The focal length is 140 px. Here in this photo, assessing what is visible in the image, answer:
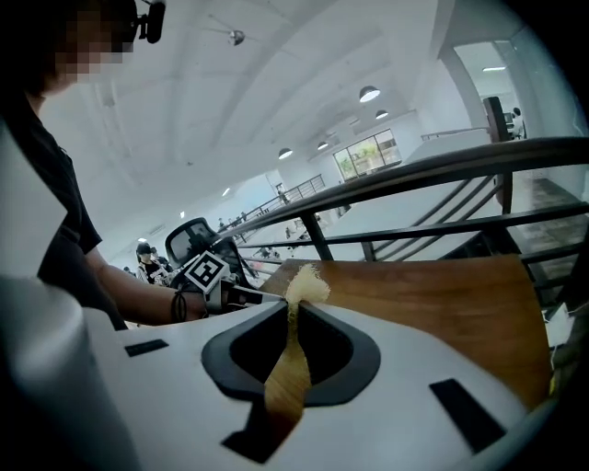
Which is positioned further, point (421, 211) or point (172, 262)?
point (421, 211)

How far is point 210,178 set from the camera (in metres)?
4.006

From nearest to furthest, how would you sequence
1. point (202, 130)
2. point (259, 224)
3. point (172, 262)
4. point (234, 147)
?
point (172, 262), point (259, 224), point (202, 130), point (234, 147)

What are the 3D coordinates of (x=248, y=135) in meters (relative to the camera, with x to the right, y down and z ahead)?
(-1.620, -3.452, 4.159)

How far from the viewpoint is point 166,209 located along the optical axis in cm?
325.2

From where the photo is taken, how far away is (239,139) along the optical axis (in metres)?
4.115

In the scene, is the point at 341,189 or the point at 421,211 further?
the point at 421,211

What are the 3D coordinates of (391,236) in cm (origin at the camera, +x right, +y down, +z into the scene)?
(37.0, 1.5, 45.8)

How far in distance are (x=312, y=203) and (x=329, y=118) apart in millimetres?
6499

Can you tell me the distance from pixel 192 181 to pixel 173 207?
1004mm

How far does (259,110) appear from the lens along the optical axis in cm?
324.5

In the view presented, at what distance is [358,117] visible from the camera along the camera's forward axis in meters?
4.477

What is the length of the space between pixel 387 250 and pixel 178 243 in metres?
2.603

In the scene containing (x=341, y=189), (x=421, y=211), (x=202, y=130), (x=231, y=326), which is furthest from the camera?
(x=202, y=130)

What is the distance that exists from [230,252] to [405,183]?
0.987 meters

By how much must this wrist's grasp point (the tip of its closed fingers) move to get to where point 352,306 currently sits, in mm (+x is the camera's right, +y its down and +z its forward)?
(176, 162, 248)

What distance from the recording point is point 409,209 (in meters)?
1.486

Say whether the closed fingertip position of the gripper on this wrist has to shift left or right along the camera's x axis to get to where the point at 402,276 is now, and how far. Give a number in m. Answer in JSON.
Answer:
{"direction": "right", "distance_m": 0.335}

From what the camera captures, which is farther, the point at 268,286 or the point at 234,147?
the point at 234,147

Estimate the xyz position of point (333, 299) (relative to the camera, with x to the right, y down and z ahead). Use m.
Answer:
(0.129, 0.216, 0.413)

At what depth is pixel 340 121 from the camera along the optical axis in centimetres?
492.0

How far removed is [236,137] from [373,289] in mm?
5372

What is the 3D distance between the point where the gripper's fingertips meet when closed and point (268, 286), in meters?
0.614

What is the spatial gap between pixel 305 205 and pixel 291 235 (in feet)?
17.310

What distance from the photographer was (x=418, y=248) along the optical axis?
162.6cm

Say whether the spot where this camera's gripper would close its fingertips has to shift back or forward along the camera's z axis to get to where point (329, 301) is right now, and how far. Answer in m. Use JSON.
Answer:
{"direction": "forward", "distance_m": 0.307}

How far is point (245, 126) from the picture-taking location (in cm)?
361.6
